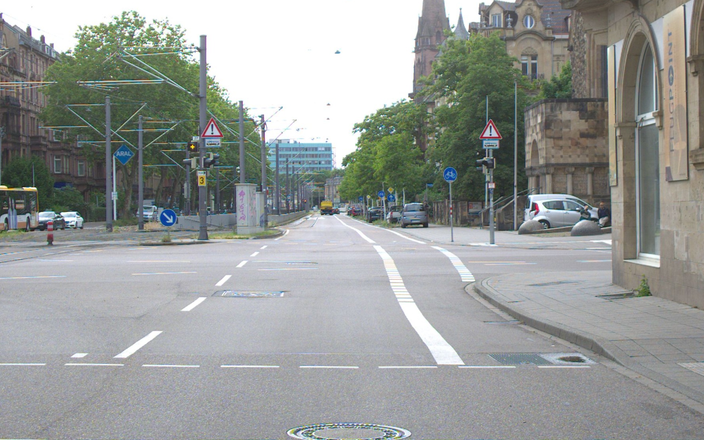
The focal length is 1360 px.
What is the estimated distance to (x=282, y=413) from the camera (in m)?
9.46

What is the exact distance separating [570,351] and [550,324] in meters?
3.00

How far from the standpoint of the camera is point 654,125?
2054 centimetres

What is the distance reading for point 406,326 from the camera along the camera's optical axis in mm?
17206

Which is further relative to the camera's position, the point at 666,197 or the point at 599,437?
the point at 666,197

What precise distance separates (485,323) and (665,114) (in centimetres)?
382

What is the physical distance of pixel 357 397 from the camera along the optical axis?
34.0 feet

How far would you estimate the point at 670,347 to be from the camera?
43.6ft

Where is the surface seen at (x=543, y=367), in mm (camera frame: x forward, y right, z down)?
(12416, 1741, 1330)

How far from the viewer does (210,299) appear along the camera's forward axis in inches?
840

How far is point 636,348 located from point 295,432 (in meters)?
5.53

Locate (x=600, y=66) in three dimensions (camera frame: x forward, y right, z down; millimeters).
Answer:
(78838, 14369, -8814)

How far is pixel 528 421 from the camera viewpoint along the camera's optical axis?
9226mm

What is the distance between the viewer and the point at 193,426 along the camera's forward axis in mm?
8858

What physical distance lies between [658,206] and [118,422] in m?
13.6

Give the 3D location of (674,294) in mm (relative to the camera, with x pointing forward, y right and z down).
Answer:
(18624, 4405, 1013)

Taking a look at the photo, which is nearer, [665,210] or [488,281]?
[665,210]

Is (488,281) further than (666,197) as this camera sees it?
Yes

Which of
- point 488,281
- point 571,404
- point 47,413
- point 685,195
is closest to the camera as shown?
point 47,413

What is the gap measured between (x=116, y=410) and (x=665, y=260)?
39.6 ft

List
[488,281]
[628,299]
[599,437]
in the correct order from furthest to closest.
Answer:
[488,281] → [628,299] → [599,437]

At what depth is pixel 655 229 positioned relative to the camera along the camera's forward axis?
21003mm

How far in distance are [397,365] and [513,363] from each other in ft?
3.75
